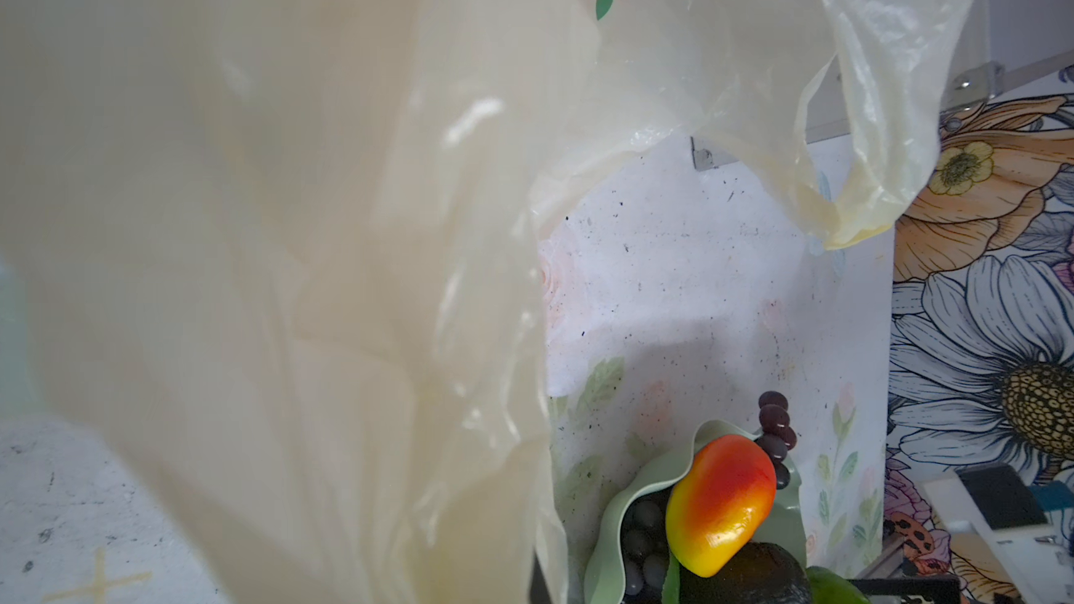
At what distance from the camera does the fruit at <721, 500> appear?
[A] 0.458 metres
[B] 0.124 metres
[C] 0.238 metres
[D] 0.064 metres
C
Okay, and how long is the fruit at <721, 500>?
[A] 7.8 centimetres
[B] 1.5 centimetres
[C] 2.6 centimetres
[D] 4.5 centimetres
A
